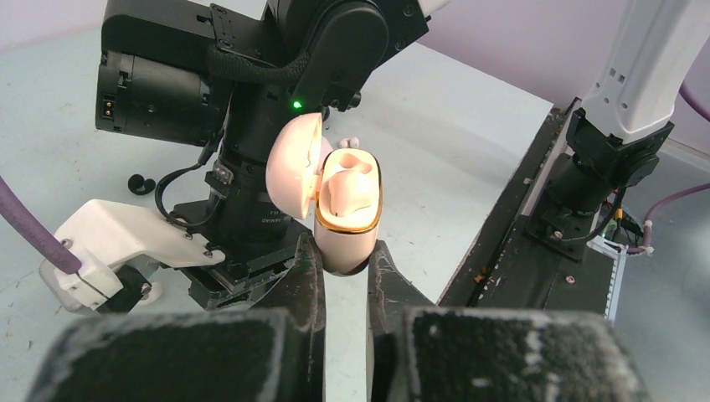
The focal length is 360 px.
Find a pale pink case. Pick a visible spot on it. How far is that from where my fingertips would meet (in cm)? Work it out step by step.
Where the fingertips would meet: at (351, 244), depth ≈ 14.9 cm
Pale pink case: at (341, 183), depth ≈ 11.7 cm
Forward = object depth − fingertip depth = 11.7 − 14.9 = -3.2 cm
Right of the fingertips ≈ -0.3 cm
Down from the fingertips ≈ -2.4 cm
Distance = √(forward² + right² + down²) = √((-3.2)² + (-0.3)² + (-2.4)²) = 4.0 cm
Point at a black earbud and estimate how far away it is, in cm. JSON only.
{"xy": [141, 186], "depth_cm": 39.9}
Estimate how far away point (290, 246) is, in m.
0.253
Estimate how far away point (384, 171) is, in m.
0.477
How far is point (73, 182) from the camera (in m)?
0.392
